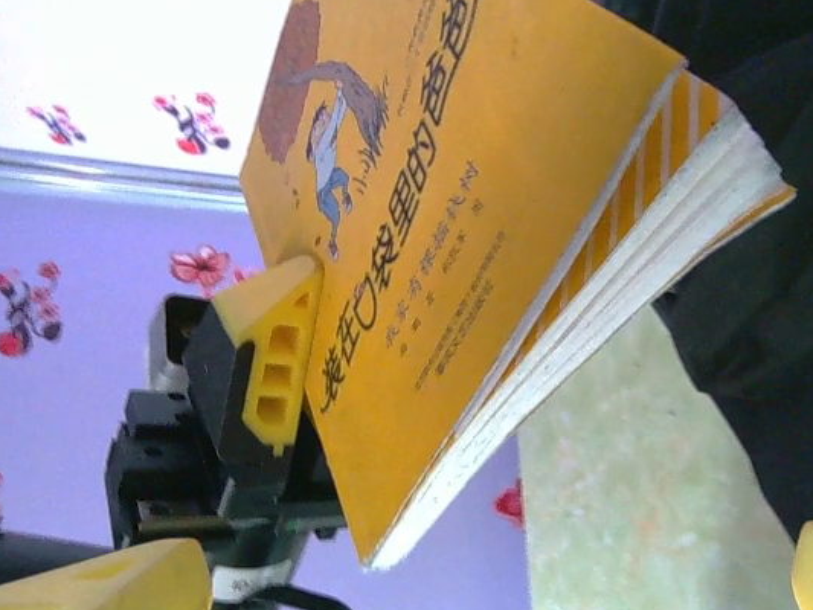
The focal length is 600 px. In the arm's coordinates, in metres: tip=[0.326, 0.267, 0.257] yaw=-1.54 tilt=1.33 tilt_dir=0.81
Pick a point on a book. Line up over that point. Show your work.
Book: pixel (499, 165)
Where the gripper would land: right of the image
Offset right in the image ≈ -0.010 m
Offset up in the image ≈ 0.079 m
Image right, in the arm's axes = (cos(yaw), sin(yaw)) = (cos(-1.54), sin(-1.54)) = (0.031, -1.000)
Image up, in the arm's axes = (-sin(yaw), cos(yaw)) = (1.000, 0.031)
Move = offset right · image right + offset up · image up = -0.010 · (0.031, -1.000) + 0.079 · (1.000, 0.031) = (0.079, 0.012) m
New position = tip + move = (0.326, 0.267) + (0.079, 0.012) = (0.405, 0.279) m
Length of the move = √(0.079² + 0.012²) = 0.080 m
Lined up to begin with (within 0.02 m)? 0.080 ≥ 0.02, so no
